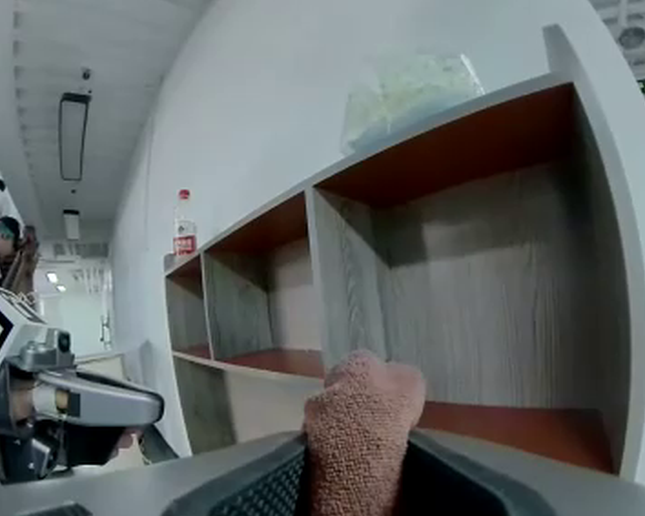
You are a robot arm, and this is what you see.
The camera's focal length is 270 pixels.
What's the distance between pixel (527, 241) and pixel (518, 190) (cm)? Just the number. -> 5.8
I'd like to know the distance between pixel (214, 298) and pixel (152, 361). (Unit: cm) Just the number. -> 127.3
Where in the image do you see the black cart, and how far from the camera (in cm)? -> black cart not visible
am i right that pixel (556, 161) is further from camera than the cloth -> yes
